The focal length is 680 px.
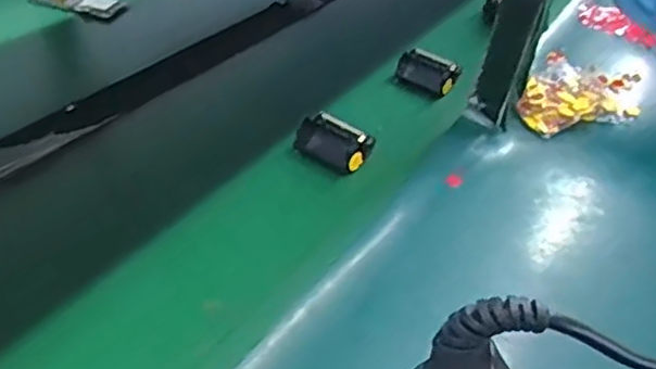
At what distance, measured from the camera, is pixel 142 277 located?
1.718 ft

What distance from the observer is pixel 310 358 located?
1.630 ft

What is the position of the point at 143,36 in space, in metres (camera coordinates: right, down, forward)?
(-0.280, -0.225, 1.026)

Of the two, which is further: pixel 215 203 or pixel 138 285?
pixel 215 203

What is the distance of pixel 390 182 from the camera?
0.692 metres

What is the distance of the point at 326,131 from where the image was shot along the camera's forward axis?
0.713 m

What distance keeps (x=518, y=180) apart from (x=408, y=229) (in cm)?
17.8

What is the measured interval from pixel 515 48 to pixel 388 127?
0.529 ft

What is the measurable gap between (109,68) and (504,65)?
614mm

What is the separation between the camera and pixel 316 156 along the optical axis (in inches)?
27.84

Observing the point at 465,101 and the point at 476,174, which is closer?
the point at 476,174

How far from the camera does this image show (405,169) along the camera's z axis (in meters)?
0.711

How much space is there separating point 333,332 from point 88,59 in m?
0.753

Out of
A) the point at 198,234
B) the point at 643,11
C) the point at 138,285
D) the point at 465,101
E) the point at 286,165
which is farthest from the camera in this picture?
the point at 643,11

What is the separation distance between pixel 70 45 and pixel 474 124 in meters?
0.684

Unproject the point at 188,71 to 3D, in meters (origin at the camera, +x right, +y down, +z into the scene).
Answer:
(-0.213, -0.172, 1.027)

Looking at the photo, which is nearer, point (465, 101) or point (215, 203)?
point (215, 203)

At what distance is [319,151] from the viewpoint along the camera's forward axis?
0.708m

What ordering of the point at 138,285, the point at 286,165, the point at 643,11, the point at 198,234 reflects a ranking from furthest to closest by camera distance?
the point at 643,11 → the point at 286,165 → the point at 198,234 → the point at 138,285

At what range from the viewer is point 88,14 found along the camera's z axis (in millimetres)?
907

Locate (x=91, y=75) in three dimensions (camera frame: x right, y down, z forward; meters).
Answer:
(-0.386, -0.178, 1.095)

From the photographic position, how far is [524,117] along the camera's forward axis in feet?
2.739

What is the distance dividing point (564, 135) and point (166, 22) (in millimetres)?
588
